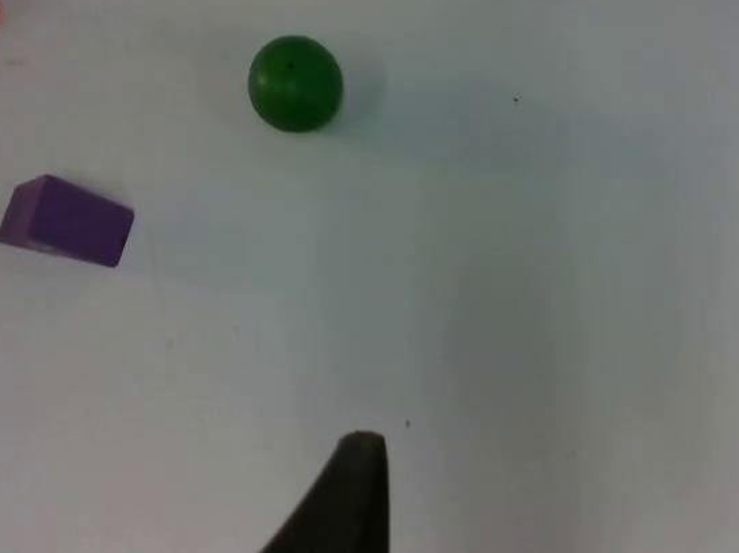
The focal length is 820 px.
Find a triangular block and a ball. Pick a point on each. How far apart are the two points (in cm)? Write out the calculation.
Triangular block: at (67, 224), depth ≈ 36.9 cm
Ball: at (297, 82), depth ≈ 37.9 cm
Offset across the image ≈ 12.0 cm
Depth offset = 37.9 - 36.9 = 1.0 cm
Distance = √(offset across the image² + depth offset²) = √(12.0² + 1.0²) = 12.0 cm
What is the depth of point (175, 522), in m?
0.352
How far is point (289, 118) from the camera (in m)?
0.387
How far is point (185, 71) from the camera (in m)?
0.420
